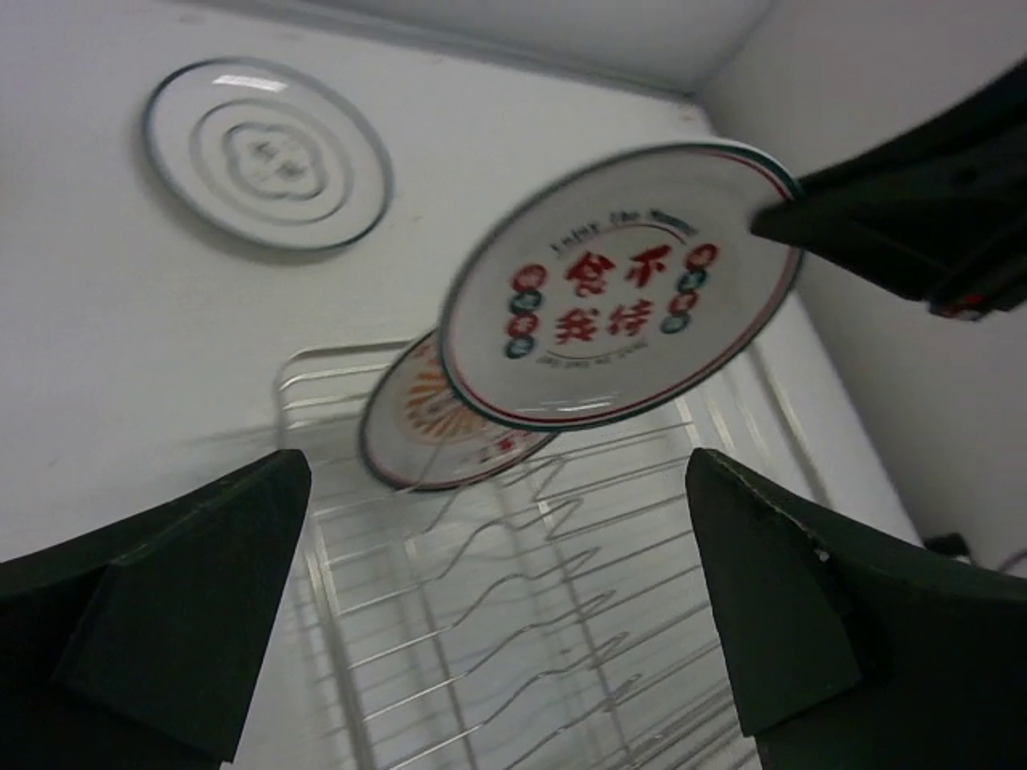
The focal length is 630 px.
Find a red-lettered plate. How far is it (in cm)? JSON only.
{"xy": [626, 281], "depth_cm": 28.9}
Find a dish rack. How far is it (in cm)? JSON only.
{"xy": [515, 618], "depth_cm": 43.1}
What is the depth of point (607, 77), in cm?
80.6
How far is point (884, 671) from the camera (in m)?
0.068
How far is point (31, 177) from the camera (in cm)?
38.4
